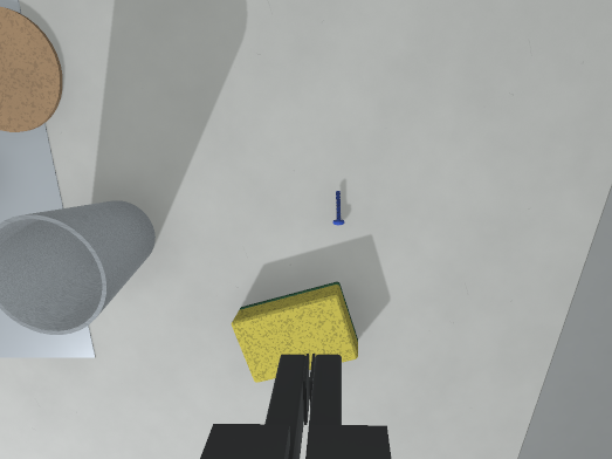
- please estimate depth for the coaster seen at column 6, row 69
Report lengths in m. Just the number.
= 0.392
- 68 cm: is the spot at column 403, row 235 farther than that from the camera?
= nope
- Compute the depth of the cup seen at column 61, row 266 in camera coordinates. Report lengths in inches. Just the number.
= 15.2
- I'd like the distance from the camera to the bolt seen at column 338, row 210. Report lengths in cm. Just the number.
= 38.9
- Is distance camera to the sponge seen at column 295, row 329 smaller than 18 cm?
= nope
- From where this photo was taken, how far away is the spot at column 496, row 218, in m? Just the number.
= 0.382
